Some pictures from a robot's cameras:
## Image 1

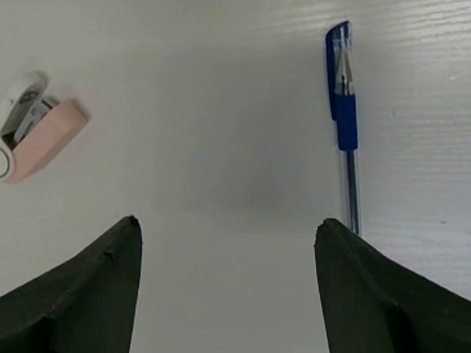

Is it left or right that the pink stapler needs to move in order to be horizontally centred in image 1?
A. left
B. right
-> B.
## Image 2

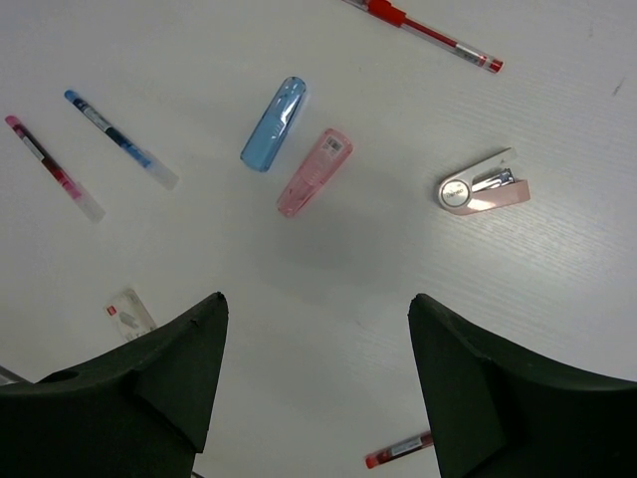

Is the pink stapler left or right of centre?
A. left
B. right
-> B.
